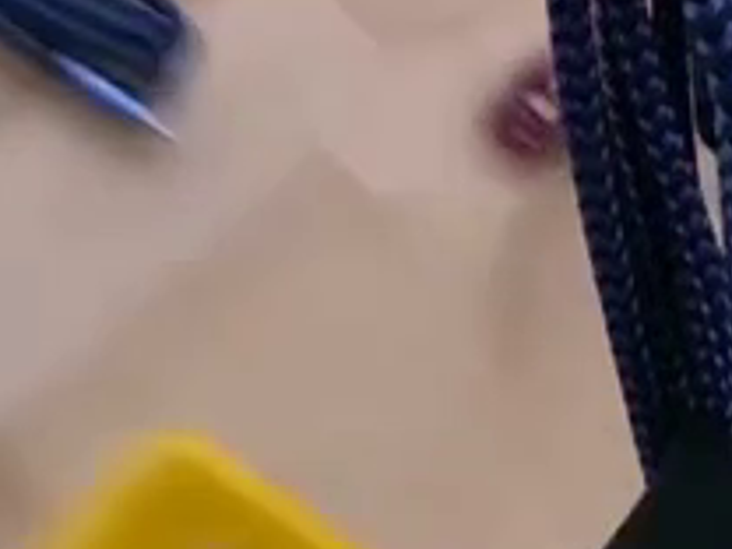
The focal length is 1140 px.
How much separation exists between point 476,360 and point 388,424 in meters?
0.030

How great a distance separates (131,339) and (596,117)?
176 mm

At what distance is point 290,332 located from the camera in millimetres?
277

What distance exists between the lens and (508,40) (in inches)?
13.10

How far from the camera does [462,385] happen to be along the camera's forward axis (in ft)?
0.945

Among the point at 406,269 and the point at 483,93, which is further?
the point at 483,93

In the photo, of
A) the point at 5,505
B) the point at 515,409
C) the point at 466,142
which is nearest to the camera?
the point at 5,505

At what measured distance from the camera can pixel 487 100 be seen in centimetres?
32.2

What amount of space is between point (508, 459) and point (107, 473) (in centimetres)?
9.2

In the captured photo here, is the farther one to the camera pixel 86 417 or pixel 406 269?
pixel 406 269

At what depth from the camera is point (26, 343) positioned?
0.256m

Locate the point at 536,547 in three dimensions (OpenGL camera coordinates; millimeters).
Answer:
(42, -67, -279)

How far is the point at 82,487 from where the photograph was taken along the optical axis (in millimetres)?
250

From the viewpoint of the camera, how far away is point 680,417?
0.107 m

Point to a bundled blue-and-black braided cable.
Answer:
(695, 100)

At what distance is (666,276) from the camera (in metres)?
0.104

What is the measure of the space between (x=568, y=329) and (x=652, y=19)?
21.0 cm

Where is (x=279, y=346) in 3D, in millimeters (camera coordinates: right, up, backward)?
(-18, -17, -275)
